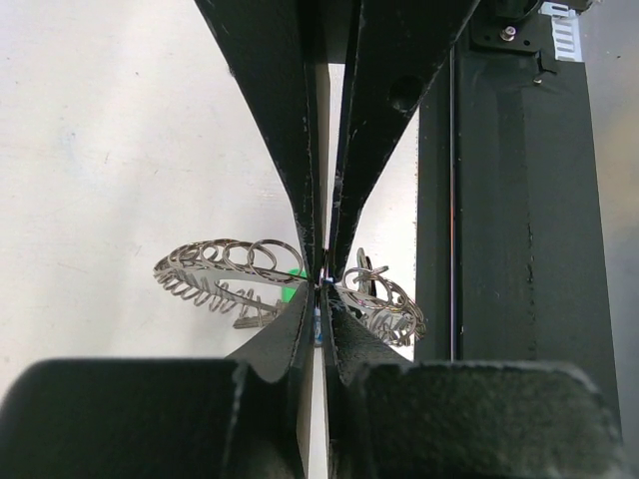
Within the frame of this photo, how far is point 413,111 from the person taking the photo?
9.3 centimetres

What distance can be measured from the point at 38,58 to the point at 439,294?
1.340 feet

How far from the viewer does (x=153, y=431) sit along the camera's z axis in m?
0.030

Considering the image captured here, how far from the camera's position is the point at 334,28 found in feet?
0.310

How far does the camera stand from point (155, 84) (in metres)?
0.349

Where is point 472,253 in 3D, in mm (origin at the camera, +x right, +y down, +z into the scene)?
(128, 7, 332)

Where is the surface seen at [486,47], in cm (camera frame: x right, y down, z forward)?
(16.2, -19.4, 38.0)

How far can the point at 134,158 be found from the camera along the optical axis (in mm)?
330

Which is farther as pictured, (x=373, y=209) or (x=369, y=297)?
(x=373, y=209)

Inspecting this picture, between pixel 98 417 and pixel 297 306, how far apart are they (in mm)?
85

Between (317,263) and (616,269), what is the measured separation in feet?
1.061

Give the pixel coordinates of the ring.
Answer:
(225, 266)

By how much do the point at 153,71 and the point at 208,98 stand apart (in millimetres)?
57

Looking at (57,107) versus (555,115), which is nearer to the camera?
(57,107)

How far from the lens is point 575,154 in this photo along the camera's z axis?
0.361m

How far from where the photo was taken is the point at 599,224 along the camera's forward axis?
0.345 m

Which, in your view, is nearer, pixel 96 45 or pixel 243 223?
pixel 243 223

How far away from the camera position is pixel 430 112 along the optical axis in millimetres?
370
